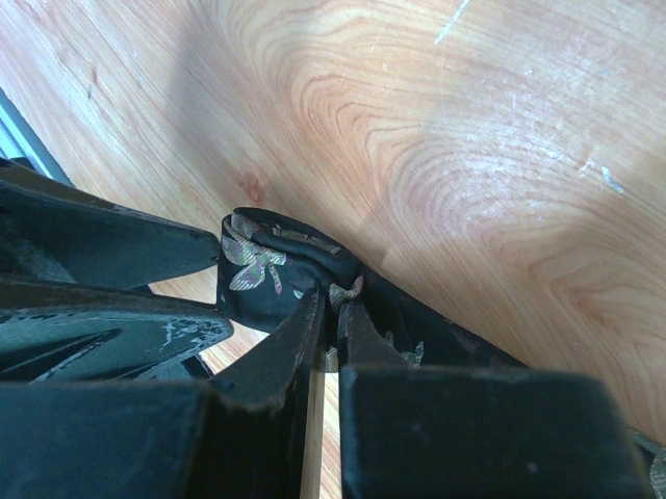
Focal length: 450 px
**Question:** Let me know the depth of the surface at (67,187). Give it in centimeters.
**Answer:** 16.2 cm or so.

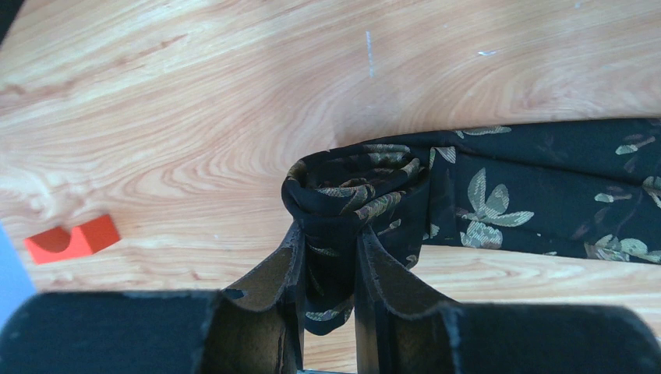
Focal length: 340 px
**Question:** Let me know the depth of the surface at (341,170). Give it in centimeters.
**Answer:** 15.8 cm or so.

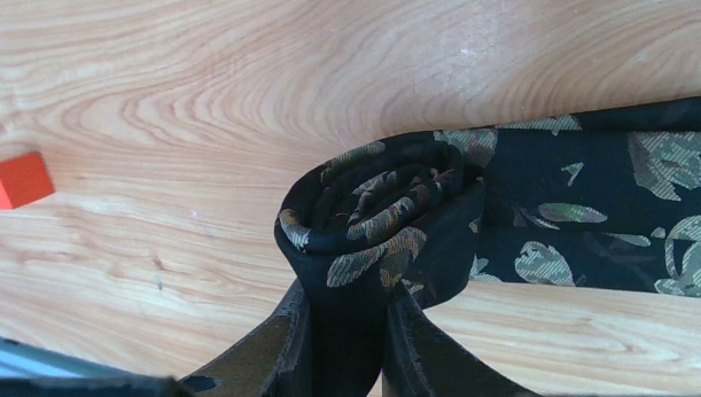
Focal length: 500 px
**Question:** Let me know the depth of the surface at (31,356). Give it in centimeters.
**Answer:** 36.9 cm or so.

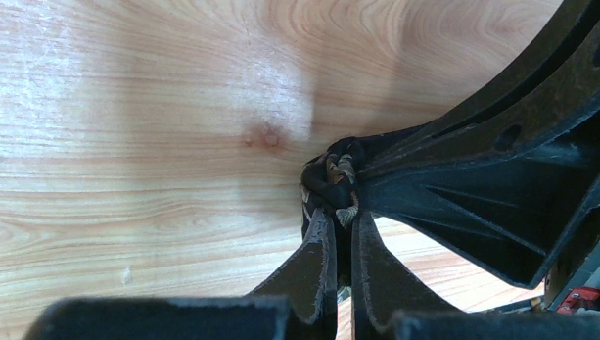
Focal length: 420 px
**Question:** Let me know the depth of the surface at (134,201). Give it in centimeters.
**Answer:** 16.2 cm or so.

